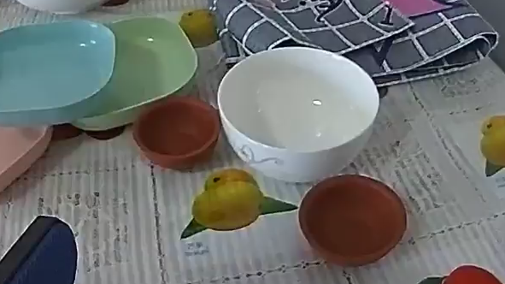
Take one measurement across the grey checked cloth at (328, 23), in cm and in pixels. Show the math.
Actual span ≈ 27.5 cm
Opposite edges: (216, 19), (493, 29)
Apparent span = sqrt((493 - 216)^2 + (29 - 19)^2) = 277 px
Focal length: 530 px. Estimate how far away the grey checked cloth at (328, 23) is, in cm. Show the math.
Distance = focal length * actual span / apparent span = 530 * 27.5 / 277 = 52.6 cm
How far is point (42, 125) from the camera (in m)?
0.39
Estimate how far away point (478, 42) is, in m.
0.50
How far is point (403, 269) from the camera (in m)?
0.34
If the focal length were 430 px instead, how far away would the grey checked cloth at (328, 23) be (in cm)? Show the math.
Distance = focal length * actual span / apparent span = 430 * 27.5 / 277 = 42.7 cm
